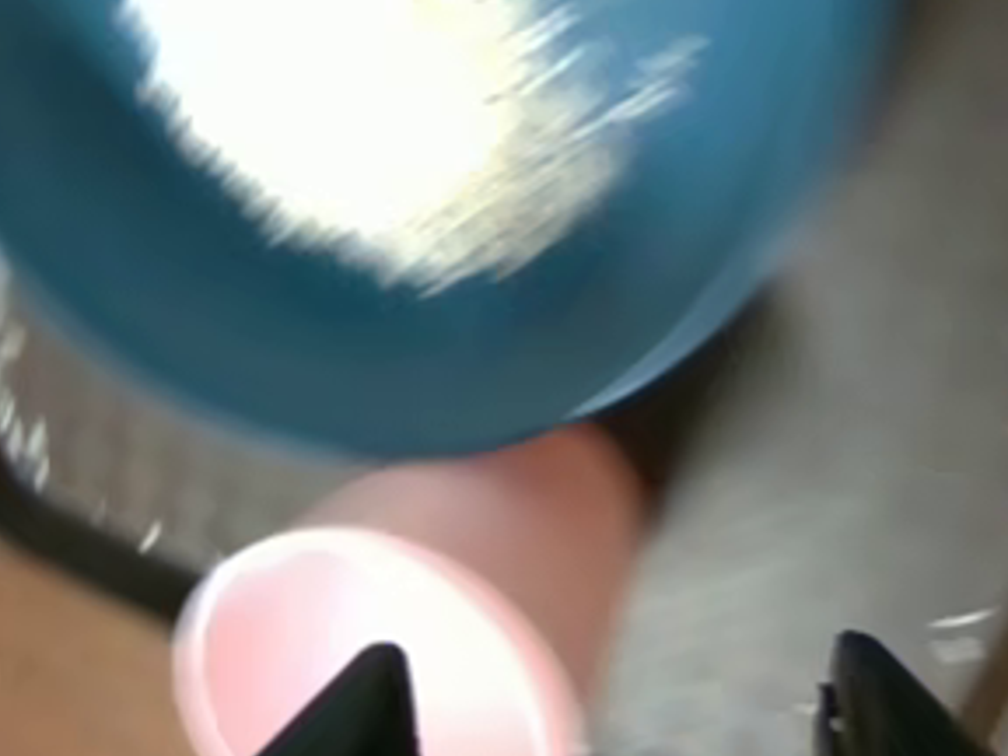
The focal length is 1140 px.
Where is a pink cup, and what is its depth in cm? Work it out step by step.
Location: (456, 558)
Opposite edges: (194, 596), (594, 680)
Span in the image = sqrt((594 - 194)**2 + (680 - 596)**2) = 409 px
Physical span ~ 7.5 cm
Distance = focal length * physical span / span in the image = 1140 * 7.5 / 409 = 20.9 cm
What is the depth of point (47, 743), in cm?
36.4
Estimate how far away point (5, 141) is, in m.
0.254
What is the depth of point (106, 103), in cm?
26.7
